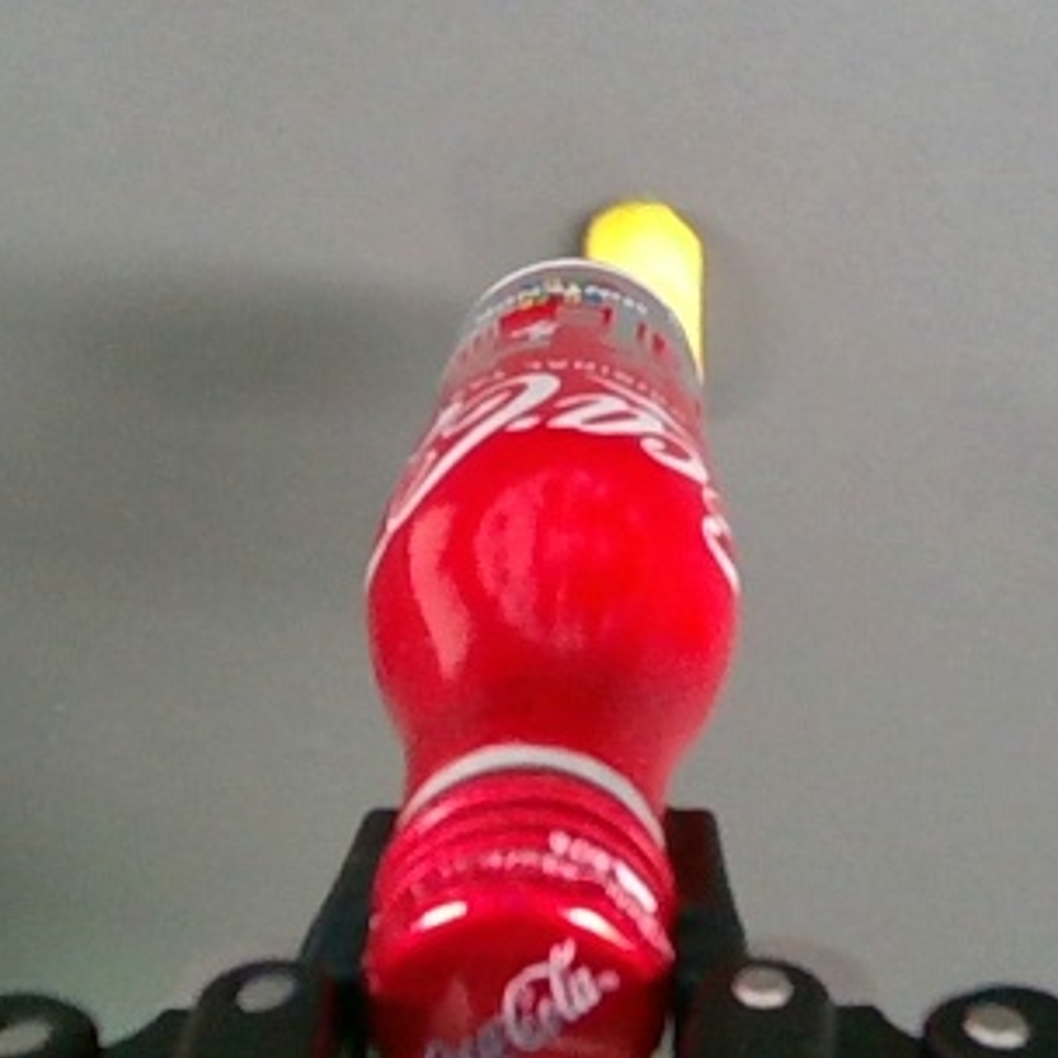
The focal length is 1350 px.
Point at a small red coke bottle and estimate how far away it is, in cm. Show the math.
Location: (548, 579)
Edges: (381, 692), (718, 692)
Apparent span = 718 - 381 = 337 px
True span: about 4.1 cm
Depth = focal length * true span / apparent span = 1350 * 4.1 / 337 = 16.4 cm
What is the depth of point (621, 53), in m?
0.503
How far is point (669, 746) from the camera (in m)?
0.157
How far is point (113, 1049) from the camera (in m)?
0.107
